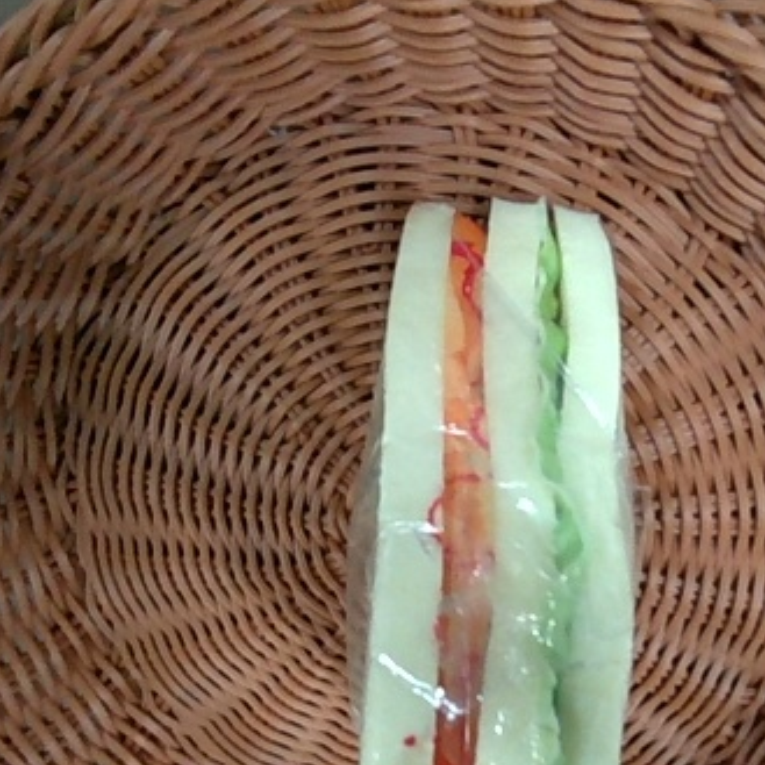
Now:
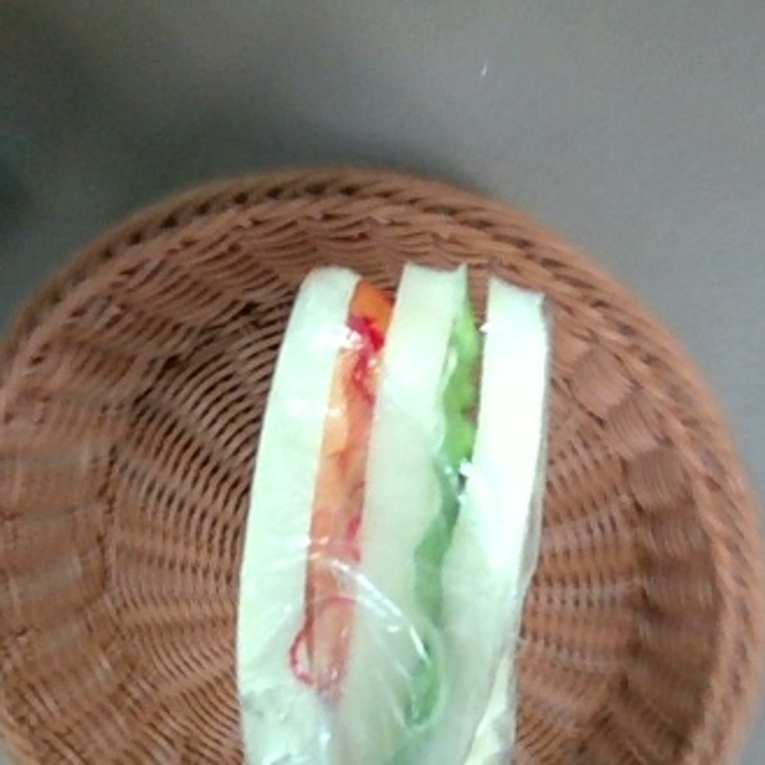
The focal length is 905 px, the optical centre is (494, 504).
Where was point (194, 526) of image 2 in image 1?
[187, 493]
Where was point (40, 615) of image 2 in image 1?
[0, 641]
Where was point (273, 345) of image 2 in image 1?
[252, 216]
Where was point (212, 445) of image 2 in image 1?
[193, 374]
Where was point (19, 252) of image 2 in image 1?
out of view
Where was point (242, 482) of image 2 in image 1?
[242, 418]
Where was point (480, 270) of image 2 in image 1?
[536, 19]
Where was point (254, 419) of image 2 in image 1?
[244, 329]
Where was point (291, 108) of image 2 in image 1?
out of view
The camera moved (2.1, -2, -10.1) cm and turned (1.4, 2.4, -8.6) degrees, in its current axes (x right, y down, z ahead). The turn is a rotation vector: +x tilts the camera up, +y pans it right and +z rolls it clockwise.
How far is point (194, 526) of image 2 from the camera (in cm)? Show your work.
Same point in image 1: (187, 493)
Lens distortion: small
With the camera's turn undone = (187, 493) rotated by (-1.4, -2.4, 8.6) degrees = (148, 466)
Disparity in y = 466 - 526 = -60 px
Pixels from centre = 466 - 504 = -38 px
Depth = (focal length × move down - pixels from centre × move ahead) / disparity = (905 × (-2) - (-38) × (-10.1)) / (-60) = (-1810 - 383.8) / (-60) = -2193.8 / (-60) = 36.6 cm
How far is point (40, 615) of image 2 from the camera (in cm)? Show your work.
Same point in image 1: (0, 641)
Lens distortion: small
With the camera's turn undone = (0, 641) rotated by (-1.4, -2.4, 8.6) degrees = (-69, 587)
Disparity in x = -69 - 40 = -109 px
Pixels from centre = -69 - 494 = -563 px
Depth = (focal length × move right - pixels from centre × move ahead) / disparity = (905 × 2.1 - (-563) × (-10.1)) / (-109) = (1900.5 - 5686.3) / (-109) = -3785.8 / (-109) = 34.7 cm
